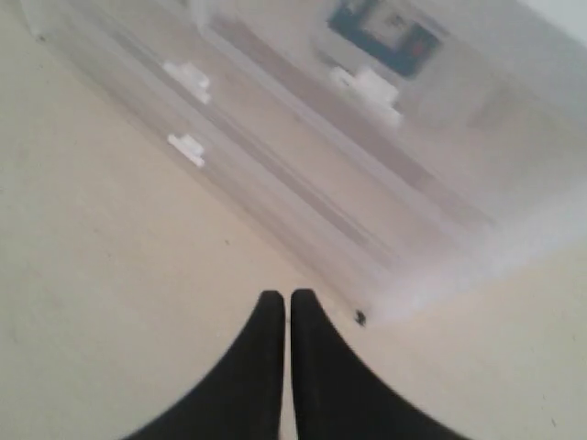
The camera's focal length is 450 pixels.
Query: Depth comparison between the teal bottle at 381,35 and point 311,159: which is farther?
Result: point 311,159
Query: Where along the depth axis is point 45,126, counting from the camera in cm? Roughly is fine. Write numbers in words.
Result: thirty-three centimetres
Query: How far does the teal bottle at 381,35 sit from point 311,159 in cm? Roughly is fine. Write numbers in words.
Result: nine centimetres
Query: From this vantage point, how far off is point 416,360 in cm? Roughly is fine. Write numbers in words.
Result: thirty-one centimetres
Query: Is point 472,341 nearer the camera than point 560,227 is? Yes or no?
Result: no
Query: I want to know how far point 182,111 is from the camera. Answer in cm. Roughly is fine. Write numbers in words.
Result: twenty-nine centimetres
